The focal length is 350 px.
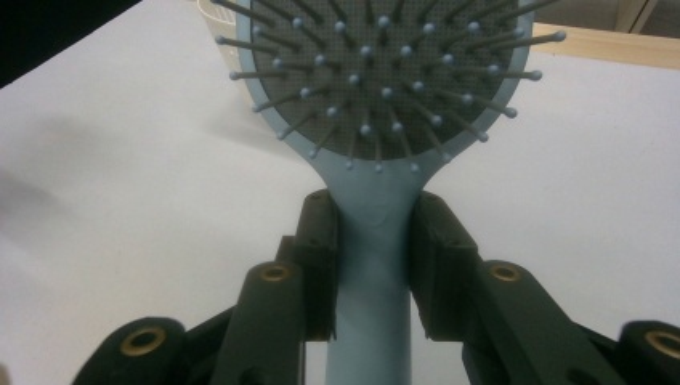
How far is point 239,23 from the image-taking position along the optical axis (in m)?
0.080

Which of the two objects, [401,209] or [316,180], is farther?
[316,180]

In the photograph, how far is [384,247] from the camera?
3.50 inches

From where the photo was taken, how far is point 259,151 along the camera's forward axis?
0.317 meters

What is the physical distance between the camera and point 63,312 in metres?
0.242

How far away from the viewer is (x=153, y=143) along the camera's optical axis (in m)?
0.344

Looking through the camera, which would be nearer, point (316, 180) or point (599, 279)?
point (599, 279)

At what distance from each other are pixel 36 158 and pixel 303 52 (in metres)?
0.408

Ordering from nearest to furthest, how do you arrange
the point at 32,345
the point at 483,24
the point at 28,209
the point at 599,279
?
the point at 483,24
the point at 599,279
the point at 32,345
the point at 28,209

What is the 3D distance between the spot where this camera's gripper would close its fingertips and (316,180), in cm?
17.7

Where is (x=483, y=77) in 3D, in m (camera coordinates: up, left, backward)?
(0.025, -0.032, -0.076)

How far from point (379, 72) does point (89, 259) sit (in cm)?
28.7

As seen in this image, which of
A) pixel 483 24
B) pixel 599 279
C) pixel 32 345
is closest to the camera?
pixel 483 24

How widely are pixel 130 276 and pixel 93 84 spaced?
304 mm

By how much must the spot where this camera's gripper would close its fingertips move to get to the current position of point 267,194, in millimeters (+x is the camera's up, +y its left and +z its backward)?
(4, 68, -171)

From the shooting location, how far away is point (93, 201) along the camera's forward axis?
1.000 feet

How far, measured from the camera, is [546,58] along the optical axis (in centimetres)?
35.0

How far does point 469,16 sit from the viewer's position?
2.93 inches

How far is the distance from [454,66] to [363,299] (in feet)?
0.198

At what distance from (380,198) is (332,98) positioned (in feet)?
0.087

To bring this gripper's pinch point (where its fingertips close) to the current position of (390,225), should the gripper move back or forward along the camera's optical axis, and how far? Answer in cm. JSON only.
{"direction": "back", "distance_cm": 2.4}

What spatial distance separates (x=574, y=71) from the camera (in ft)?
1.088

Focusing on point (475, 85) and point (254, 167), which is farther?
point (254, 167)

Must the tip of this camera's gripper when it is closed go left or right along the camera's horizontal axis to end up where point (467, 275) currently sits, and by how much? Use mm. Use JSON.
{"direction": "right", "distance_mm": 18}

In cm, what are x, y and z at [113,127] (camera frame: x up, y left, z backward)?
(6.9, 24.1, -36.9)

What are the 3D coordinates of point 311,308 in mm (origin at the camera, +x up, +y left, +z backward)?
(-26, 6, -76)

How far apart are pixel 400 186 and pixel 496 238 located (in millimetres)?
177
